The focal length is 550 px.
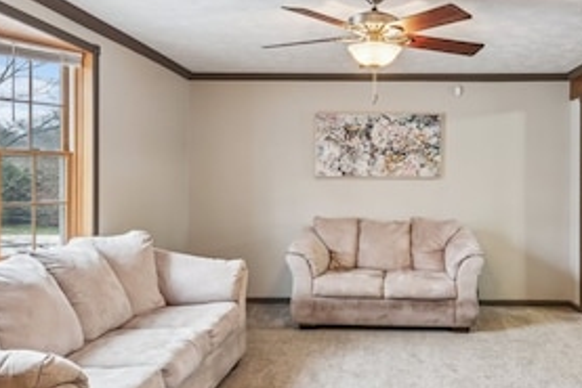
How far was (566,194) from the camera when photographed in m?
5.38

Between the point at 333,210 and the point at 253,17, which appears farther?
the point at 333,210

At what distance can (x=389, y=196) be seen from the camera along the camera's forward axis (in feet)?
18.7

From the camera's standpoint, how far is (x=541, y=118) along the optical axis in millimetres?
5392

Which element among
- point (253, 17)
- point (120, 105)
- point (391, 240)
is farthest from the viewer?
point (391, 240)

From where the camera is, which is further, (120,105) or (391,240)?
(391,240)

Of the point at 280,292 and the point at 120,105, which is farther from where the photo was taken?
the point at 280,292

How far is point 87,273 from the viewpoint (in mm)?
3319

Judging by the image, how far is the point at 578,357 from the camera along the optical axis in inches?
153

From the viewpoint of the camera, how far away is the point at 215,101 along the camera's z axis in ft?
19.4

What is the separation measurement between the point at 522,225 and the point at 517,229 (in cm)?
6

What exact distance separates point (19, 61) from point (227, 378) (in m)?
2.43

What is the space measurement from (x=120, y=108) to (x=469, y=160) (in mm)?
3351

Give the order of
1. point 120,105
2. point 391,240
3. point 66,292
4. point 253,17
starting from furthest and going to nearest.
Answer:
1. point 391,240
2. point 120,105
3. point 253,17
4. point 66,292

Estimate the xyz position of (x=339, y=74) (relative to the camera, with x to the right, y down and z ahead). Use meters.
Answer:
(0.53, -1.24, 5.59)

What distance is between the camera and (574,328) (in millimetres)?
4601

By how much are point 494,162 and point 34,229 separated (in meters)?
4.14

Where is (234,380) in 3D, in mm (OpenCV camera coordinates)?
(-331, 1198, 3703)

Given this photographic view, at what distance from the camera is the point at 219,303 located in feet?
12.8

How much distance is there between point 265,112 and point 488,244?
2698 millimetres

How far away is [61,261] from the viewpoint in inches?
129

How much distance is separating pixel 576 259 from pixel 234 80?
396 cm

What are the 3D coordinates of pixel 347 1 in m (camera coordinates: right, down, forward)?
(0.36, -1.15, 3.20)
